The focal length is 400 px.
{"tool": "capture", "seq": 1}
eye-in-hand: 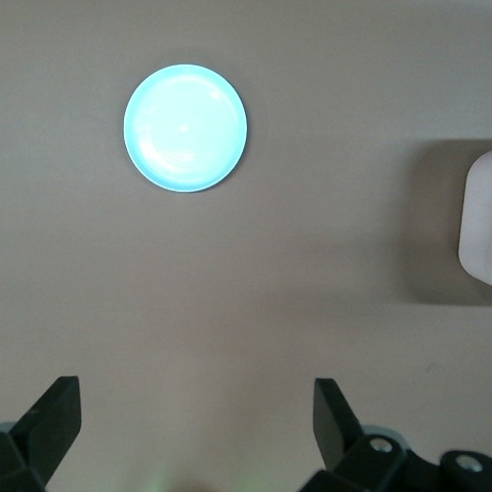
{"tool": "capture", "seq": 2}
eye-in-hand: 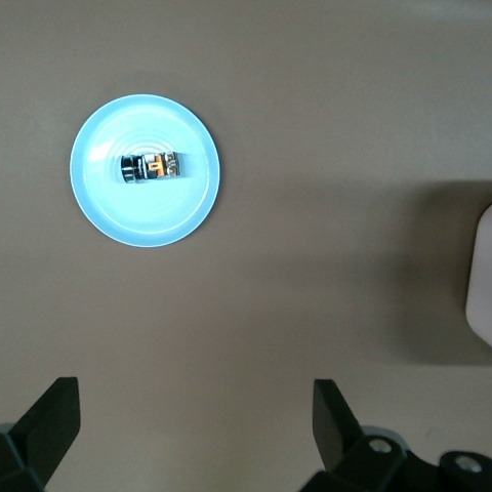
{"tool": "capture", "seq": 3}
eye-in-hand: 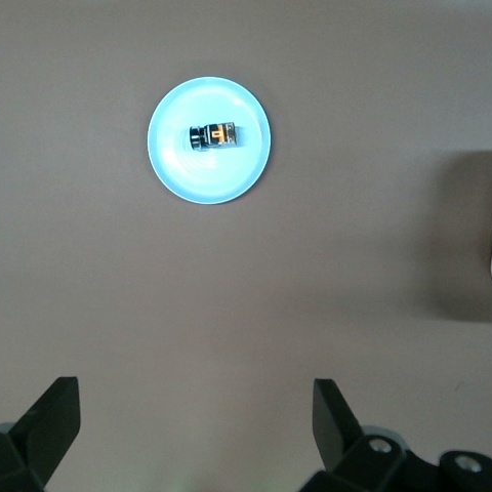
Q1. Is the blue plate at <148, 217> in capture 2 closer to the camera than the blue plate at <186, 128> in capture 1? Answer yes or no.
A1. Yes

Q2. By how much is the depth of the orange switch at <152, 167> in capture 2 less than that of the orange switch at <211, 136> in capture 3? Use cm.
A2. 10.4 cm

